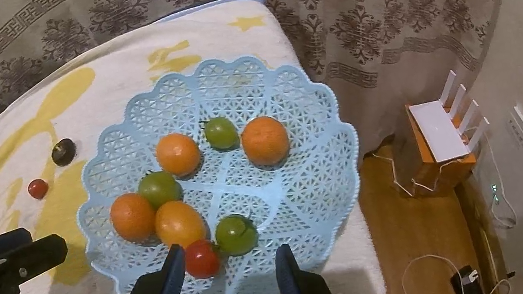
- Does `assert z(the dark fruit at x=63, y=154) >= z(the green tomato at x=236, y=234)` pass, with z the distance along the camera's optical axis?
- yes
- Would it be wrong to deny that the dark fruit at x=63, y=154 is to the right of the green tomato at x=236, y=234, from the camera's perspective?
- no
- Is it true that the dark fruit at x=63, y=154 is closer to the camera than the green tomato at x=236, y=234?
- no
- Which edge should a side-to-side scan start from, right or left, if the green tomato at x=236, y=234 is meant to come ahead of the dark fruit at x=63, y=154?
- right
